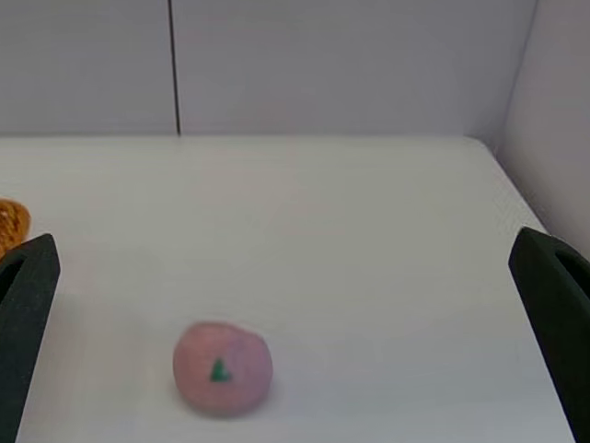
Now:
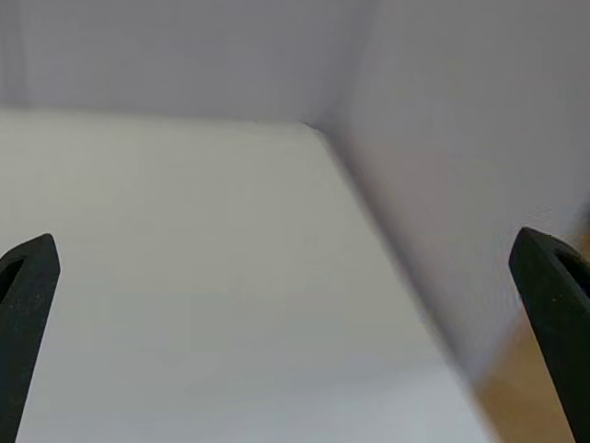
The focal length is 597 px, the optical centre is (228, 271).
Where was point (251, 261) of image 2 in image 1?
[412, 271]
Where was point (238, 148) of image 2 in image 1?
[393, 163]
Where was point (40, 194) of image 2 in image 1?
[197, 211]
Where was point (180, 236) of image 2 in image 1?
[336, 247]
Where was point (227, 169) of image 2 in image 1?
[382, 182]
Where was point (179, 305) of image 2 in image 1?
[336, 314]
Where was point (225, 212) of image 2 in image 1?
[382, 224]
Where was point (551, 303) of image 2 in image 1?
on the gripper
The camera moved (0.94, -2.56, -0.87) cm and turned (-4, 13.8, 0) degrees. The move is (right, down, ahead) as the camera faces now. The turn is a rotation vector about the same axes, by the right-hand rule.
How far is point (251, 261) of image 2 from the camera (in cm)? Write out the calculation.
Same point in image 1: (412, 271)
Lens distortion: small
Corrected for the turn = (412, 271) rotated by (4, -13.8, 0) degrees = (263, 230)
Parallax in y = 230 - 261 = -31 px
Pixels from centre = 230 - 271 = -41 px
Depth = (focal length * move down - pixels from centre * move ahead) / parallax = (597 * (-2.56) - (-41) * (-0.87)) / (-31) = (-1528.32 - 35.67) / (-31) = -1563.99 / (-31) = 50.5 cm
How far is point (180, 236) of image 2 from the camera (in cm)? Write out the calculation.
Same point in image 1: (336, 247)
Lens distortion: small
Corrected for the turn = (336, 247) rotated by (4, -13.8, 0) degrees = (191, 206)
Parallax in y = 206 - 236 = -30 px
Pixels from centre = 206 - 271 = -65 px
Depth = (focal length * move down - pixels from centre * move ahead) / parallax = (597 * (-2.56) - (-65) * (-0.87)) / (-30) = (-1528.32 - 56.55) / (-30) = -1584.87 / (-30) = 52.8 cm
